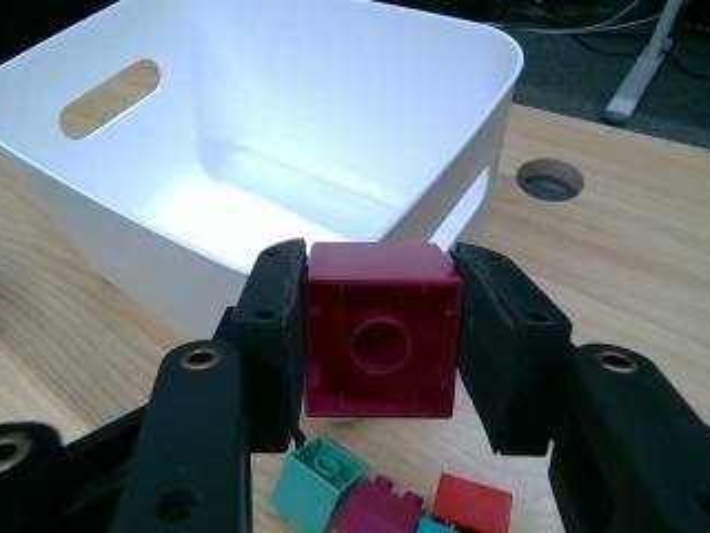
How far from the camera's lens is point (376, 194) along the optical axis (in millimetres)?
364

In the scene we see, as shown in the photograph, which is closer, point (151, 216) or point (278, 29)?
point (278, 29)

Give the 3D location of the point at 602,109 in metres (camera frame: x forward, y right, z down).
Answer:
(1.472, 0.746, -0.473)

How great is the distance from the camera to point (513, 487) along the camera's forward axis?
0.793 feet

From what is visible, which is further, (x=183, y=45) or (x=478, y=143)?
(x=183, y=45)

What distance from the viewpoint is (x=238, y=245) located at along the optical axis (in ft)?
1.174

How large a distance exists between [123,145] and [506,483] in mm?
328

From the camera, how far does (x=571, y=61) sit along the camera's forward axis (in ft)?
5.416

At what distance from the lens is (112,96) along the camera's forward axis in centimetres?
51.7

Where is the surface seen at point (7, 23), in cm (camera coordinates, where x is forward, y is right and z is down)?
(70.7, -52.6, -36.8)

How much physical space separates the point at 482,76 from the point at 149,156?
0.250 meters

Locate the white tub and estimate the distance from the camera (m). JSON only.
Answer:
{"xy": [238, 145], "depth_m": 0.412}

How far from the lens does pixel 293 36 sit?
31.0 cm

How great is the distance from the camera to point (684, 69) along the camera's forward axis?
1.569 meters

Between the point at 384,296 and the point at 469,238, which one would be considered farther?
the point at 469,238

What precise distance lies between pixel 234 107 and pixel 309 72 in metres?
0.091

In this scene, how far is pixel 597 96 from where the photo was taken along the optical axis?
1516mm

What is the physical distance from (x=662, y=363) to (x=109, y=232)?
299 millimetres

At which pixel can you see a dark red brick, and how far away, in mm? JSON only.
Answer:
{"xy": [378, 327], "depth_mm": 102}
